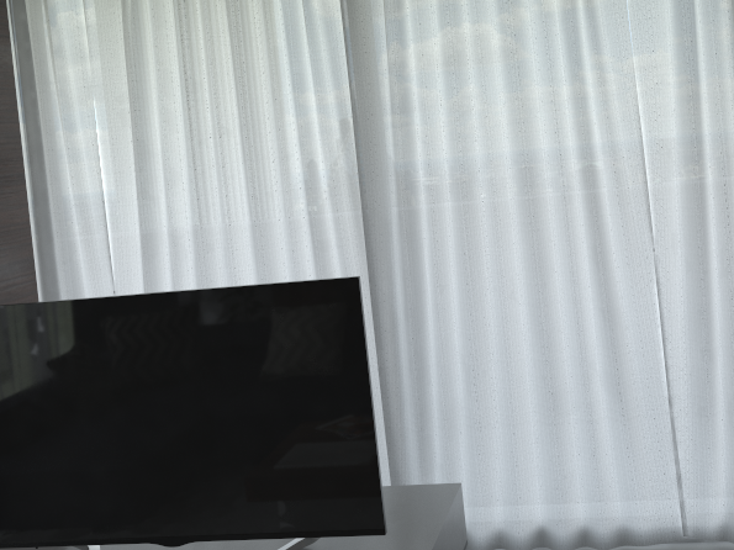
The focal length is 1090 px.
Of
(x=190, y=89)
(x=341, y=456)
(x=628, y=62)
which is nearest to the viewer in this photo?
(x=341, y=456)

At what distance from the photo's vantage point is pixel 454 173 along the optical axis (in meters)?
4.18

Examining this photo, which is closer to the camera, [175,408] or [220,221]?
[175,408]

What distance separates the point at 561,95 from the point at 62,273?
2178 millimetres

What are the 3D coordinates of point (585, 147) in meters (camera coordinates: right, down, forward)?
(0.82, -0.48, 4.02)

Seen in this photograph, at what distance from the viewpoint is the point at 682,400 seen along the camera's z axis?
413cm

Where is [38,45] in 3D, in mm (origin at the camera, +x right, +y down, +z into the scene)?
(-1362, -955, 4512)

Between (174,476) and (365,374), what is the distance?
2.08 feet

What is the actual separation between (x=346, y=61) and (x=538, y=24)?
2.53ft

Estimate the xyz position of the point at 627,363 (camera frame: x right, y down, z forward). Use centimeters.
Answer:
(99, 33, 416)

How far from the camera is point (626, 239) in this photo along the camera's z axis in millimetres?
4067

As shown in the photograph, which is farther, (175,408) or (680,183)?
(680,183)

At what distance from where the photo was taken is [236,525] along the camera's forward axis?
10.3ft

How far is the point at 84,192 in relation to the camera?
181 inches

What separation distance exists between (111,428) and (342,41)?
1824mm

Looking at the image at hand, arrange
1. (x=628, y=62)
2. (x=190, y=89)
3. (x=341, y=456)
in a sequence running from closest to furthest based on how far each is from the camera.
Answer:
(x=341, y=456), (x=628, y=62), (x=190, y=89)

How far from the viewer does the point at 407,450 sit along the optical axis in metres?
4.40

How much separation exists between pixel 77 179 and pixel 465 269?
5.49 feet

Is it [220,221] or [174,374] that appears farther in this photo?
[220,221]

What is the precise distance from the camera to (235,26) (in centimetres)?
430

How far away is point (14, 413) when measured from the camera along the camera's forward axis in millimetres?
3254

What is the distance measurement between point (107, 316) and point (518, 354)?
173 cm

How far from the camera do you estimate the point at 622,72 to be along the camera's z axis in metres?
3.98
